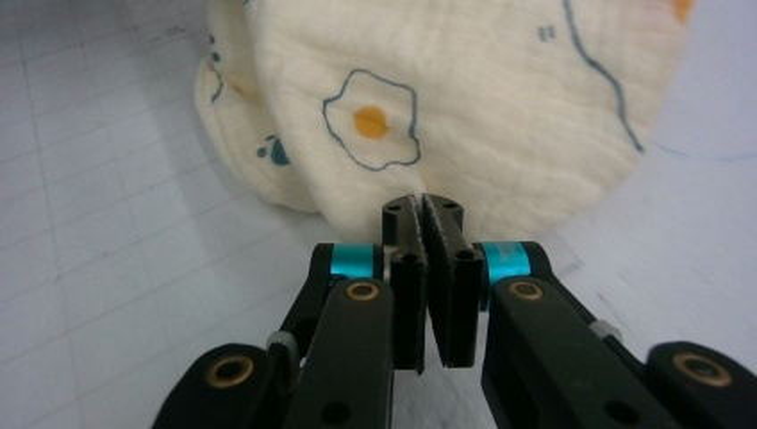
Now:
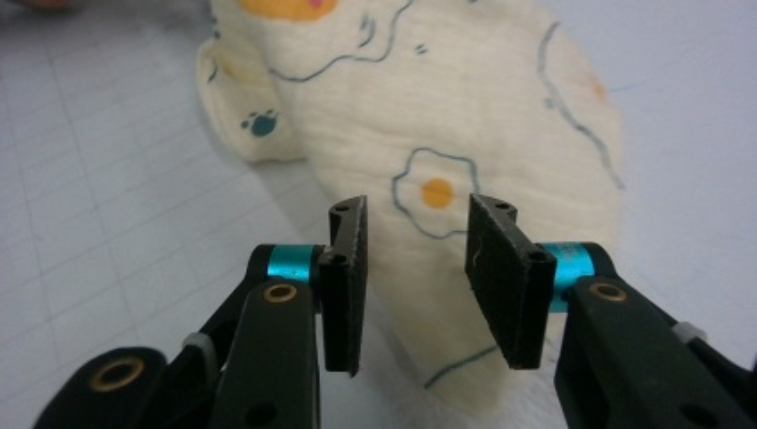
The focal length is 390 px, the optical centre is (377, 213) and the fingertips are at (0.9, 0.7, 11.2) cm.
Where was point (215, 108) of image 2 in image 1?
[222, 134]
